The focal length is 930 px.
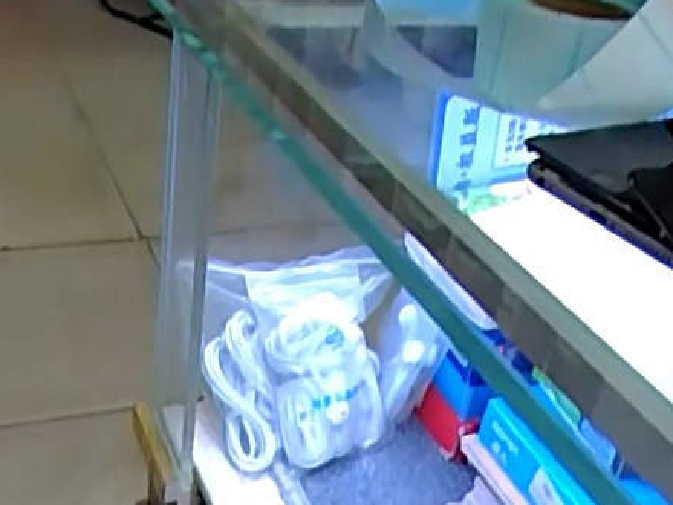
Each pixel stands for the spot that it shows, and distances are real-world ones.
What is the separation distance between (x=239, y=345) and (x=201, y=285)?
4.6cm

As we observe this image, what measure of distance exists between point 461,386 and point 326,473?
4.05 inches

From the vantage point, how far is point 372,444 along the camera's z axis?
618 mm

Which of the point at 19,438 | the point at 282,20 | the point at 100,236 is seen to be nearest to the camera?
the point at 282,20

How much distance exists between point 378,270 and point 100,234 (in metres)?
1.772

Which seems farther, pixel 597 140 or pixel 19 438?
pixel 19 438

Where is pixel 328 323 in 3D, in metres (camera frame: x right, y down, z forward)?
(-0.005, 0.045, 0.595)

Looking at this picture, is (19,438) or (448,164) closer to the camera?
(448,164)

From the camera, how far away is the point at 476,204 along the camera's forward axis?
0.635 metres

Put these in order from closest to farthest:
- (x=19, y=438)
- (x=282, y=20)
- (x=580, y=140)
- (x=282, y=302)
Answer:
1. (x=580, y=140)
2. (x=282, y=20)
3. (x=282, y=302)
4. (x=19, y=438)

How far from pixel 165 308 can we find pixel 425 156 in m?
0.201

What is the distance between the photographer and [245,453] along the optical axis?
589 mm

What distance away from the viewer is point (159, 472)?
619 millimetres

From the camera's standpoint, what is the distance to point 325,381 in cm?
60.1

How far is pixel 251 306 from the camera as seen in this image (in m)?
0.598

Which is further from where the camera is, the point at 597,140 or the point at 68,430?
the point at 68,430

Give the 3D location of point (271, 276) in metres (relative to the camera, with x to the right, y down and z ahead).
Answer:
(-0.042, 0.015, 0.598)

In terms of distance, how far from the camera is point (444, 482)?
0.602 meters

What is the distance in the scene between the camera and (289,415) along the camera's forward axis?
58.6 centimetres

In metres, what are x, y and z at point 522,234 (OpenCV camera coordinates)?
(0.127, -0.012, 0.644)

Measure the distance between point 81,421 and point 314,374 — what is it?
1.090 metres

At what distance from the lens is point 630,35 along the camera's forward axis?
349mm
